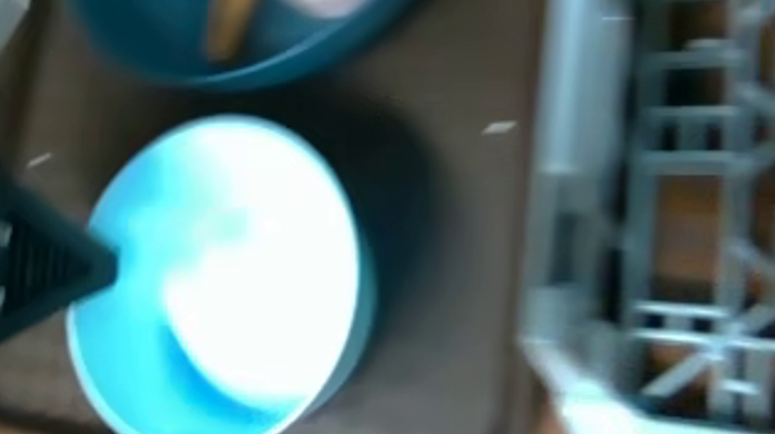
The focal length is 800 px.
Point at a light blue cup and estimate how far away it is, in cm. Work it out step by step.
Position in the image: (218, 341)
Edges: (81, 384), (344, 196)
Size in the image = sqrt((344 - 81)^2 + (384 - 196)^2) = 323 px
Real size ≈ 12.3 cm
Distance from the camera = focal length * real size / size in the image = 800 * 12.3 / 323 = 30.5 cm
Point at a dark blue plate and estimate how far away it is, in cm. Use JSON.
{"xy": [141, 6], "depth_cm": 39.1}
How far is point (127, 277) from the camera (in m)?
0.329
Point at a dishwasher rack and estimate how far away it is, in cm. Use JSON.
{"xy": [689, 104], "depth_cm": 27.0}
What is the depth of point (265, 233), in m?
0.329
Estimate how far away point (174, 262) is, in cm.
33.6
